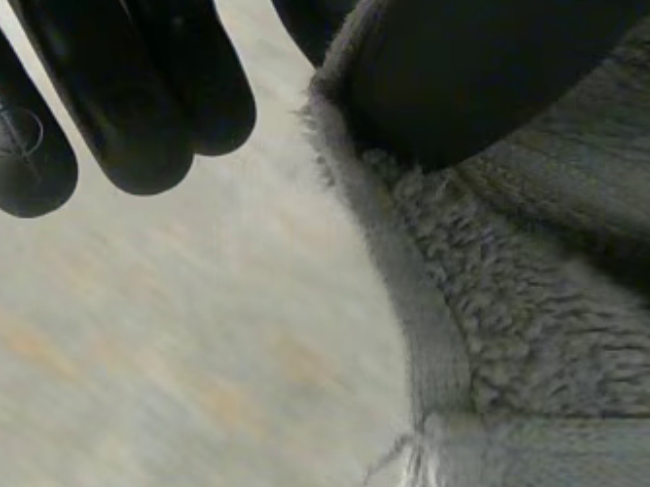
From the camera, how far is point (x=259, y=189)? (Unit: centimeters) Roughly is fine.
56 centimeters
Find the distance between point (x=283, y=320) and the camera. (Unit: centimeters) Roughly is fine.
55 centimeters
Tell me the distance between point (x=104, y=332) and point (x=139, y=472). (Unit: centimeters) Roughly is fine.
10 centimeters
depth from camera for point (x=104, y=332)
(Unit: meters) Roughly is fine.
0.55 meters
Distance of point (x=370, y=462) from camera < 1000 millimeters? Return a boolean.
true
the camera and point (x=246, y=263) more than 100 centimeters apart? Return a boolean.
false
